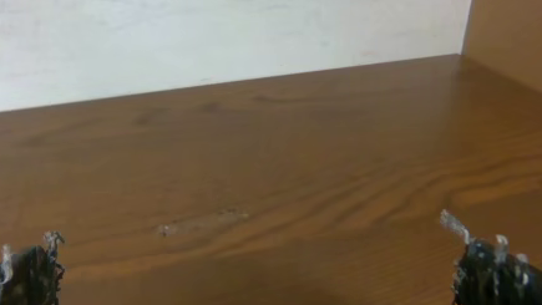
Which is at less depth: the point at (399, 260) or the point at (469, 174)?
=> It's the point at (399, 260).
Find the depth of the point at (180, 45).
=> Depth: 57.2 cm.
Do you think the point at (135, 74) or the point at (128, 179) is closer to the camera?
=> The point at (128, 179) is in front.
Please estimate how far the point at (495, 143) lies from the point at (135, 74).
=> It's about 47.4 cm.
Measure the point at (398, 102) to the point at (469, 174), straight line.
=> roughly 16.9 cm
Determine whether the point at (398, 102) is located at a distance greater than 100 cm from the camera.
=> no
